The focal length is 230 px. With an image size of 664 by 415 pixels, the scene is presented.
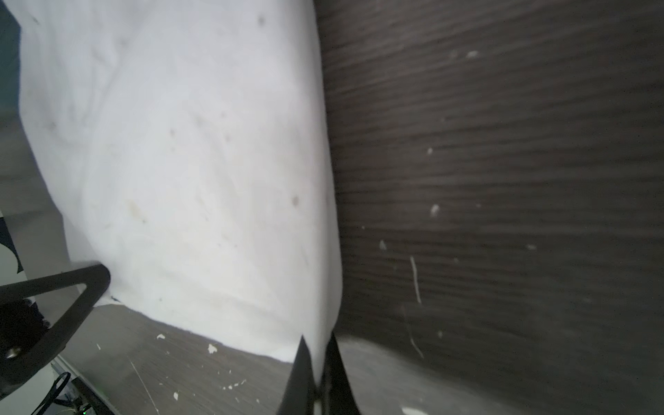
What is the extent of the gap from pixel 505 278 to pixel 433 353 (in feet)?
0.12

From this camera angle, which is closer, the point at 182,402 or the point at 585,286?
the point at 585,286

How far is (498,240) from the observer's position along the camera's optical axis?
0.224 ft

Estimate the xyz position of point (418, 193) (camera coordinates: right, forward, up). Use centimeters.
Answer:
(3.2, 7.6, 0.4)

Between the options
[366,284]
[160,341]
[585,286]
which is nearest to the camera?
[585,286]

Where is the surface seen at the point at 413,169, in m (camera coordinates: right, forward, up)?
(0.030, 0.075, 0.012)

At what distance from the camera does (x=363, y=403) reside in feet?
0.35

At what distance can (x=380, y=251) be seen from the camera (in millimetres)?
87

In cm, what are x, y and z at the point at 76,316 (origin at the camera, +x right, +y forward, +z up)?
(-15.6, 14.8, -6.5)

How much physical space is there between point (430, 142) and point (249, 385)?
0.551ft

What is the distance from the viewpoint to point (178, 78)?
2.65 inches

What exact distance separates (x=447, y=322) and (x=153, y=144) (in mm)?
118

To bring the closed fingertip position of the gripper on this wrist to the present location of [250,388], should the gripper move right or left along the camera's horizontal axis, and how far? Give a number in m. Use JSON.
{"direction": "left", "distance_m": 0.044}

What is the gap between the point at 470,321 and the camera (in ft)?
0.25

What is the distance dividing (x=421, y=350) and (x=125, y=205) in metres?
0.14

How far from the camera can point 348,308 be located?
101 mm

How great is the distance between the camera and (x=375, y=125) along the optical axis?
0.08 m

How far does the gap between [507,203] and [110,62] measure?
134 mm

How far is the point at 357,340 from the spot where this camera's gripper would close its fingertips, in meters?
0.02

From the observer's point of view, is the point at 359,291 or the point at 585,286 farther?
the point at 359,291

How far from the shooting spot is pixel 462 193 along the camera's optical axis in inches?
2.75

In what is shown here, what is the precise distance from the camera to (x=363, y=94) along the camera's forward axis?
0.07 metres

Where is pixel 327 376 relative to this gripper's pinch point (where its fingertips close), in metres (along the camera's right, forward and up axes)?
(0.003, -0.024, 0.003)

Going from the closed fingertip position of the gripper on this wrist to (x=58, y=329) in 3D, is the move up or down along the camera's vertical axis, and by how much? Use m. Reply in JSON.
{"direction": "down", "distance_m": 0.022}

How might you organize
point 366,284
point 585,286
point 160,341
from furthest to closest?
point 160,341, point 366,284, point 585,286

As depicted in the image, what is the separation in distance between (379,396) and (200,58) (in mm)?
136

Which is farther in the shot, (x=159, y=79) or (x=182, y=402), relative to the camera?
(x=182, y=402)
